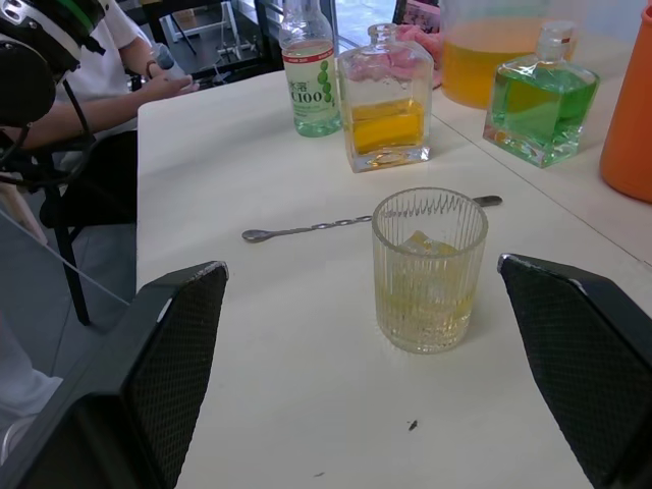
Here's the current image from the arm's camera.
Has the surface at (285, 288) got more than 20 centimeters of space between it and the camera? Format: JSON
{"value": true}

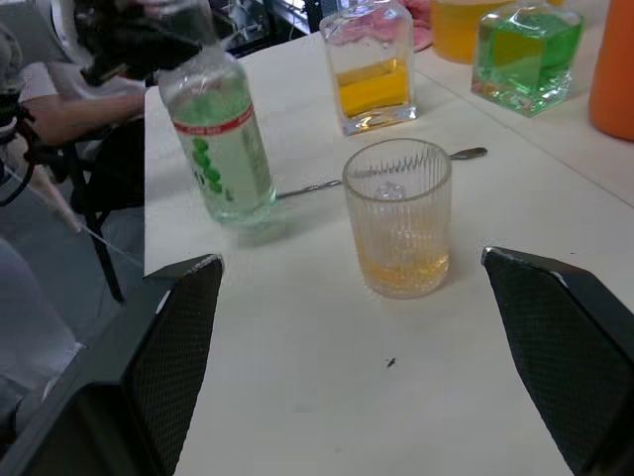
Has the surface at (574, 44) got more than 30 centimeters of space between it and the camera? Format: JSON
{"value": true}

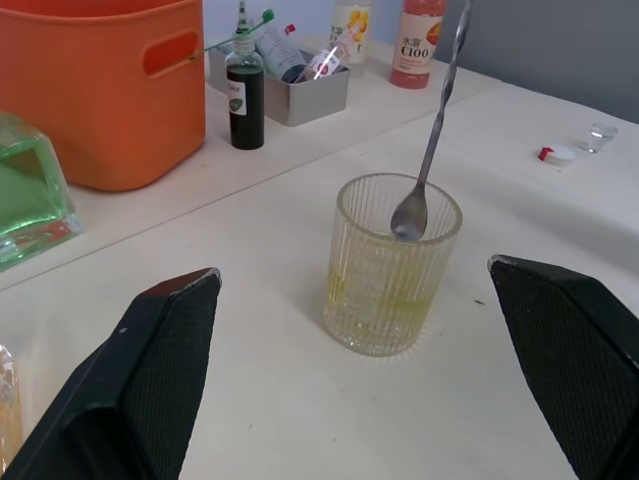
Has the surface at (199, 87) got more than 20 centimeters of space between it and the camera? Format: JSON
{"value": true}

